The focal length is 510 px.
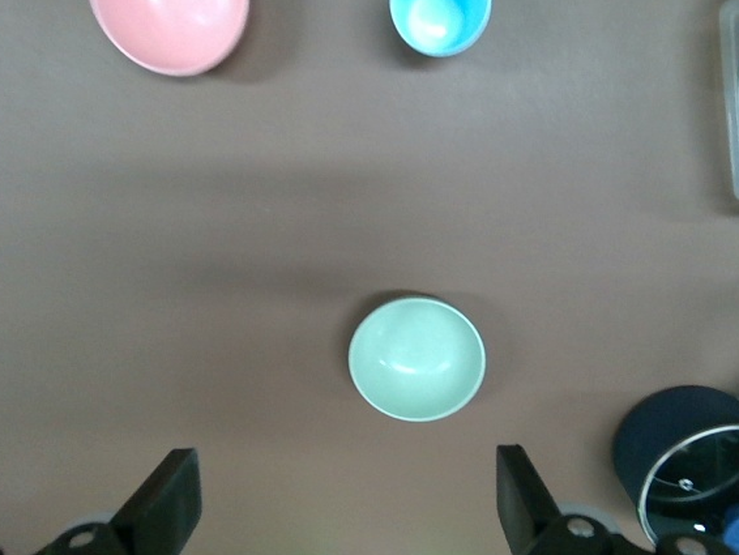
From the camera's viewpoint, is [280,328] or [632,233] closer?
[632,233]

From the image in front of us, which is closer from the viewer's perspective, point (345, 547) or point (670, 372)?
point (670, 372)

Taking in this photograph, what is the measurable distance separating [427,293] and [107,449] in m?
0.443

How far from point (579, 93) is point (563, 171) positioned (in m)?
0.072

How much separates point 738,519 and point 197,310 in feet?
1.831

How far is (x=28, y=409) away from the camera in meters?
0.621

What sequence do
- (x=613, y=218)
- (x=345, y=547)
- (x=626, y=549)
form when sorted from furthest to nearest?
(x=345, y=547) → (x=613, y=218) → (x=626, y=549)

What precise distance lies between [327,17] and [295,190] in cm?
16.2

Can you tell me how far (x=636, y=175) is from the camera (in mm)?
476

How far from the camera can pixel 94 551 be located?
3.99 inches

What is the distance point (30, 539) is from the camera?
68.9 centimetres

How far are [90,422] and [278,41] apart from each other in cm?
49.5

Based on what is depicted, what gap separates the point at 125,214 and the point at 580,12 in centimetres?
48.4

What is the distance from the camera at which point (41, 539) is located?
687mm

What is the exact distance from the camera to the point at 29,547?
0.693 meters

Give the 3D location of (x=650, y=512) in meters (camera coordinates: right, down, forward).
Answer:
(0.292, 0.244, 0.516)

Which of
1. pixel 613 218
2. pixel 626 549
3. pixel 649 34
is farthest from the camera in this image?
pixel 613 218

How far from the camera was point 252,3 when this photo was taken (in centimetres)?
45.7

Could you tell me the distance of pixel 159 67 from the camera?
451 mm

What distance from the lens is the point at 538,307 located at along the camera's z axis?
0.528 meters

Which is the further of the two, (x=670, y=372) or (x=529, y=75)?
(x=670, y=372)

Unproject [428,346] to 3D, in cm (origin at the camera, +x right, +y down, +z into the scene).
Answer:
(6.5, 7.5, 54.8)

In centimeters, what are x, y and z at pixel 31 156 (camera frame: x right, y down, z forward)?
(-34.6, -12.5, 52.1)
